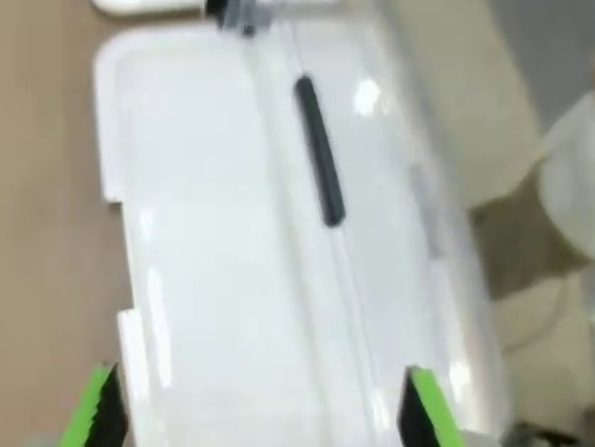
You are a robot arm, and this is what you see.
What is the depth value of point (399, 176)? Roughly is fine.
Approximately 519 millimetres.
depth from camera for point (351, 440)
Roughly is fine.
It's about 430 millimetres away.
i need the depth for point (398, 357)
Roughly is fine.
Looks like 466 millimetres.
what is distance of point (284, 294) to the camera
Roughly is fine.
The camera is 461 millimetres from point (284, 294).
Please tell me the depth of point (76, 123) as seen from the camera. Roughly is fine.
About 471 millimetres from the camera.
